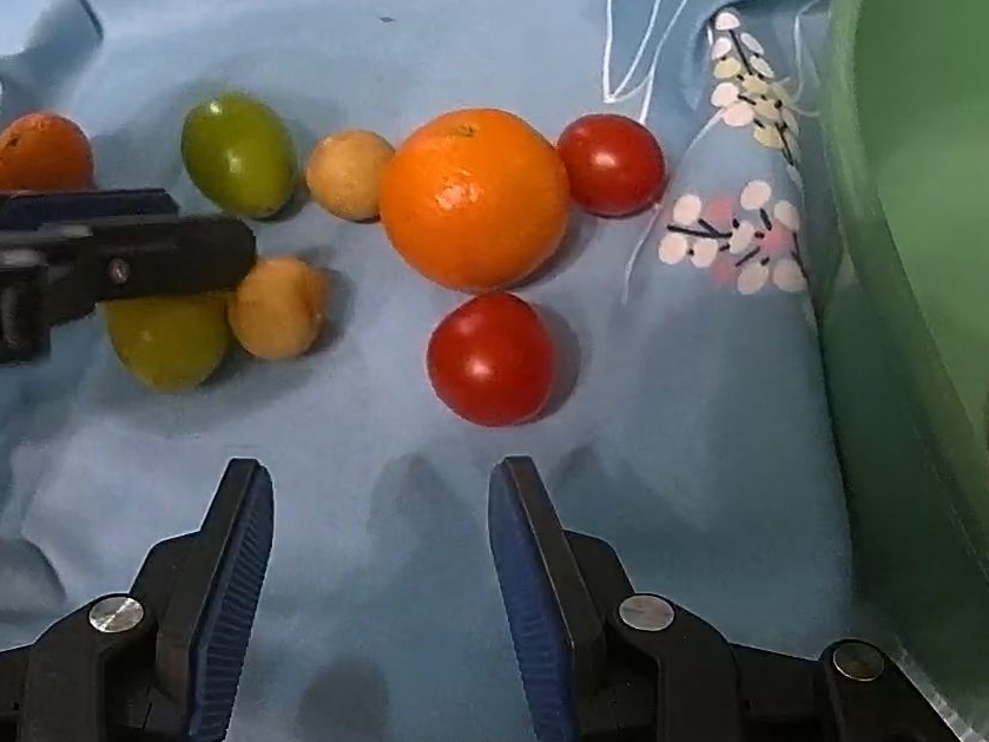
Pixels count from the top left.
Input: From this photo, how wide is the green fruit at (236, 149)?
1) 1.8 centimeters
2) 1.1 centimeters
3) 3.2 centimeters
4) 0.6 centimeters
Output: 3) 3.2 centimeters
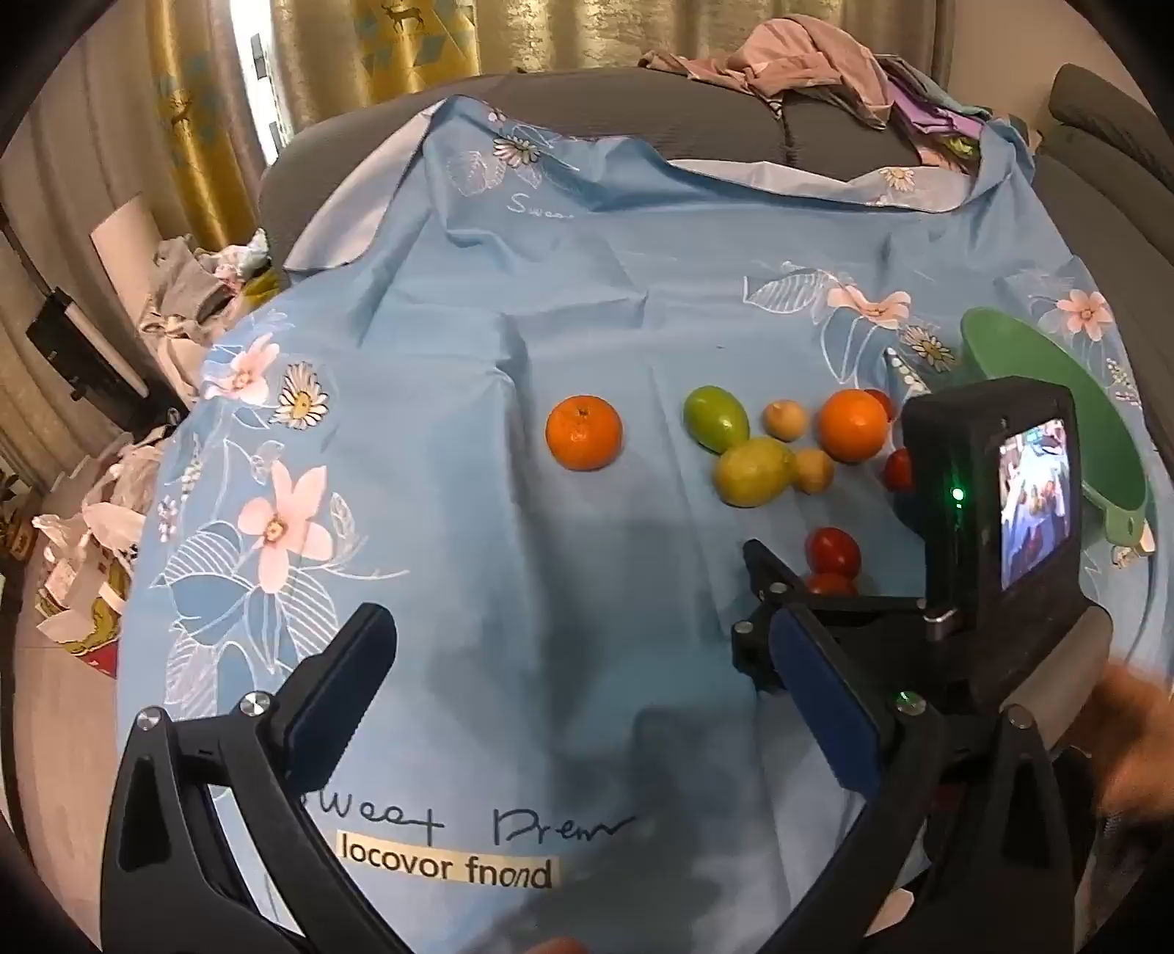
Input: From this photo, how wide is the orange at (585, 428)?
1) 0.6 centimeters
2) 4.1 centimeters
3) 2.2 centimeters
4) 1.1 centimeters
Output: 2) 4.1 centimeters
